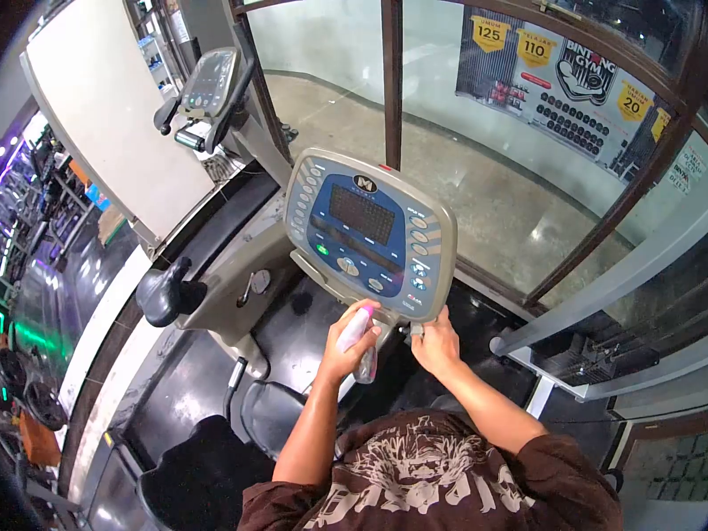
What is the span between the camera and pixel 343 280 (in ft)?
1.773

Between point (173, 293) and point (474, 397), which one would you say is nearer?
point (474, 397)

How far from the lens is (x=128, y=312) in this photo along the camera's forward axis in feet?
5.160

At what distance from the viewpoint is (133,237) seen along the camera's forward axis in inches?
67.90

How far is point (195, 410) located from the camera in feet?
4.845

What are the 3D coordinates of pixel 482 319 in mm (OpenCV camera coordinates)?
(766, 324, 1496)

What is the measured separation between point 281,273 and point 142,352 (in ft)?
4.943

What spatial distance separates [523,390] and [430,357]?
53.01 inches

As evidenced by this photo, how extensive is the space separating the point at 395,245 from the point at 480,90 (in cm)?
262.2

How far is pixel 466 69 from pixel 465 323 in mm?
2320

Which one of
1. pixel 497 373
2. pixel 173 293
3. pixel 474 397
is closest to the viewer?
pixel 474 397

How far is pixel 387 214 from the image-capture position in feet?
1.331

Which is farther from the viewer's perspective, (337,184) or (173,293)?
(173,293)

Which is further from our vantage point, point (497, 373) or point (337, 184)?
point (497, 373)

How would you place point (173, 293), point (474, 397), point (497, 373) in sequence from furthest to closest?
point (497, 373)
point (173, 293)
point (474, 397)

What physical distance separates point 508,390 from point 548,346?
0.473 metres

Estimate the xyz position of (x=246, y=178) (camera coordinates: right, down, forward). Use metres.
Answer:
(-0.823, -0.651, 1.884)

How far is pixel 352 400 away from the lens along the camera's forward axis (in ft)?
4.313

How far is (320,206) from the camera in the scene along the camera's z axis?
0.489 metres

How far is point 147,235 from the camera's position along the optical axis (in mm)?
1493

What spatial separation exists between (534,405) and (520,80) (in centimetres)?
263.2

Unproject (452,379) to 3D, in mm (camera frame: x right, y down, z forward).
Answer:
(176, 209, 445)

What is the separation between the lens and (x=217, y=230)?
1737 millimetres
